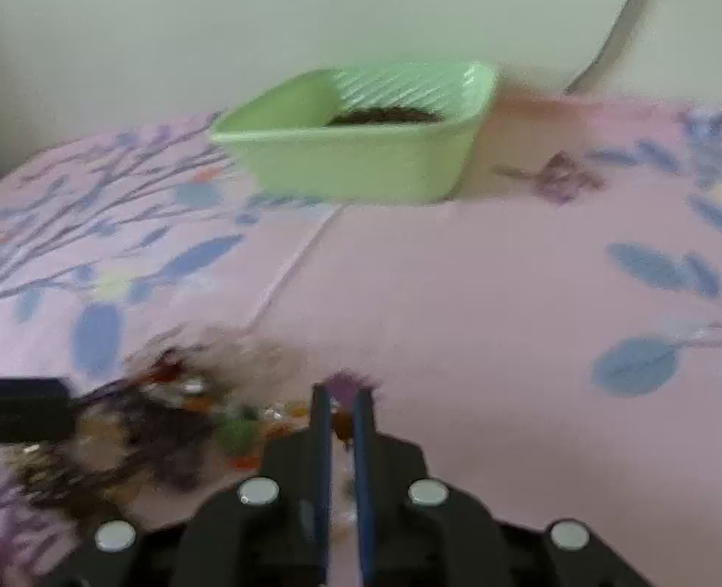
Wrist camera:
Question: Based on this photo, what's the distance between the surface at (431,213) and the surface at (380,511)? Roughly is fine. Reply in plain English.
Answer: Somewhere around 199 mm.

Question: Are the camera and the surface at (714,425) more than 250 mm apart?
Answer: no

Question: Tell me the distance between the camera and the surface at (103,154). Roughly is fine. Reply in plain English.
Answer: It's about 478 mm away.

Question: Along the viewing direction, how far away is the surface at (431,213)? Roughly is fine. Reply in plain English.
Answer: About 252 mm from the camera.

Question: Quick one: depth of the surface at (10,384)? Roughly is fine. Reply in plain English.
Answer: I'd estimate 143 mm.

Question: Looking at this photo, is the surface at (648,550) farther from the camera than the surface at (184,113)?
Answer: no

